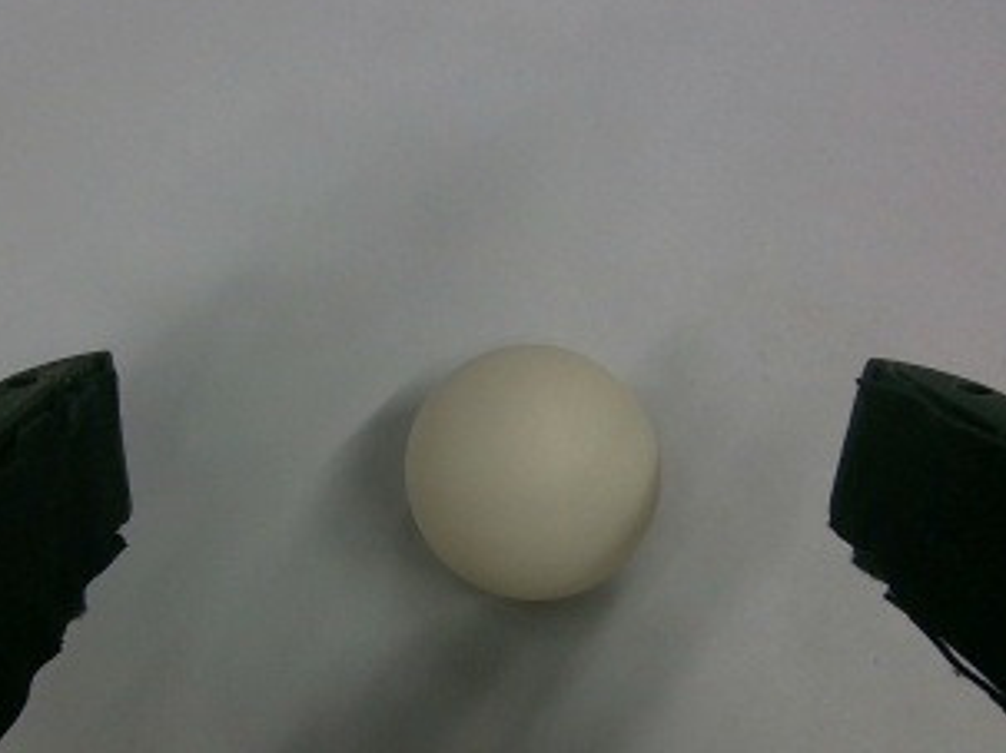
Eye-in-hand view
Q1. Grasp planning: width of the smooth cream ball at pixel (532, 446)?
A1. 3.8 cm

